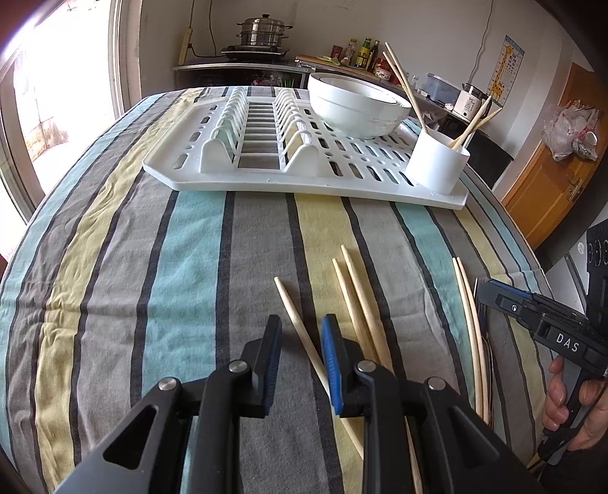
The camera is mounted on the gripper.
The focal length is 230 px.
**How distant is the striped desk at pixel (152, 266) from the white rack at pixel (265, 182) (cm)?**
roughly 11.2 centimetres

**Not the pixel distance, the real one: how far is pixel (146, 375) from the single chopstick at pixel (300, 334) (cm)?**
roughly 9.1 centimetres

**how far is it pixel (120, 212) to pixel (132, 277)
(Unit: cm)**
roughly 7.2 centimetres

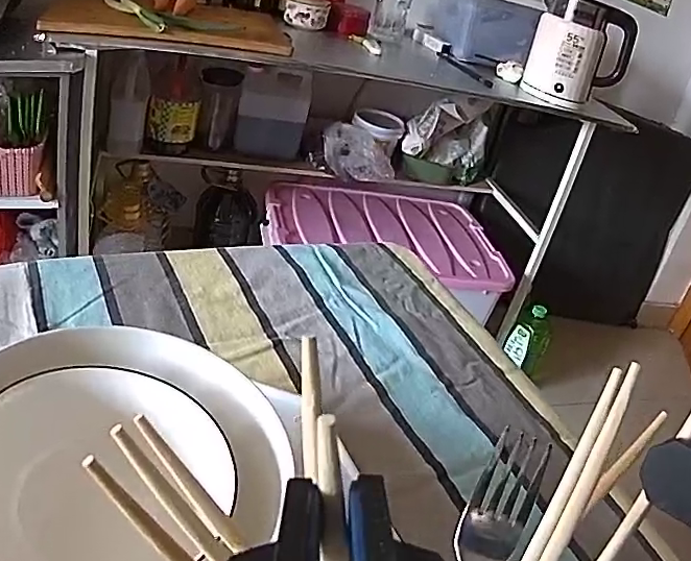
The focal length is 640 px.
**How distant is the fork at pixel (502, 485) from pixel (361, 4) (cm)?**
roughly 132.2 centimetres

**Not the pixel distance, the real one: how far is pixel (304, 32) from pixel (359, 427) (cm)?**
roughly 106.9 centimetres

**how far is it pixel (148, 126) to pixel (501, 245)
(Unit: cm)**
roughly 90.4 centimetres

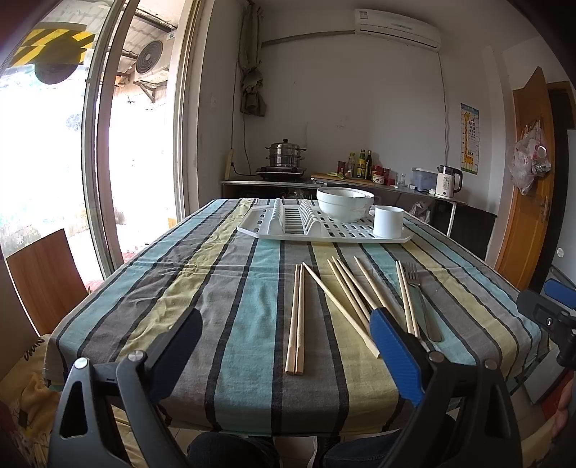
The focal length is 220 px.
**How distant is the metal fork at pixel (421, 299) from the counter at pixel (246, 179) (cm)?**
roughly 148.6 centimetres

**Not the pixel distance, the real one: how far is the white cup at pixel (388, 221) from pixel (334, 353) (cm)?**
roughly 33.8 centimetres

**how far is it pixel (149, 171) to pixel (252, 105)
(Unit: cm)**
roughly 149.8 centimetres

